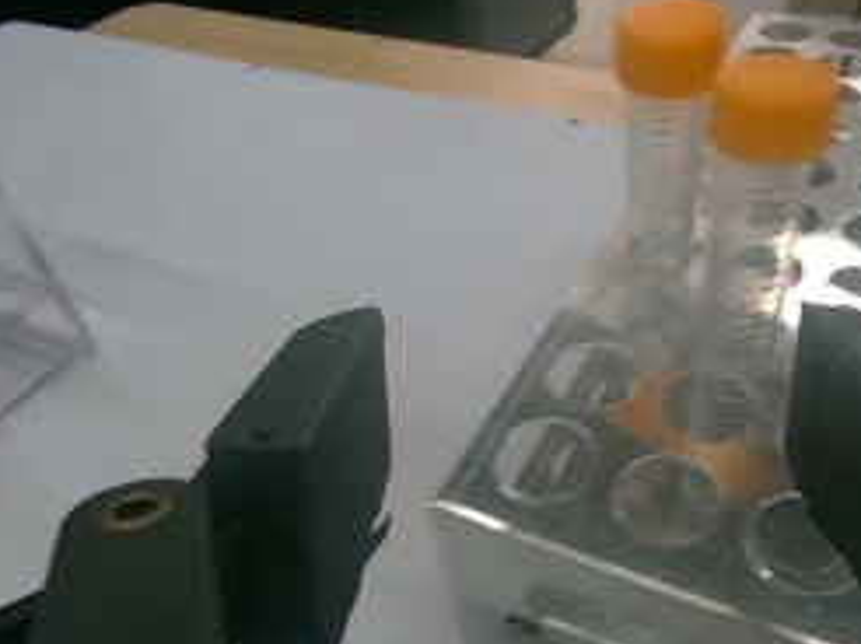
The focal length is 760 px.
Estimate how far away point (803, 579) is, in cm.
12.2
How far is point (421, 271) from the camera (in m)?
0.302
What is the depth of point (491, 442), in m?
0.144
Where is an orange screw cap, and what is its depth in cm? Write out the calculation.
Position in the image: (673, 29)
Opposite edges: (617, 47), (722, 47)
Apparent span = 722 − 617 = 105 px
Real span ≈ 1.9 cm
Distance from the camera = focal length × real span ÷ apparent span = 760 × 1.9 ÷ 105 = 13.8 cm
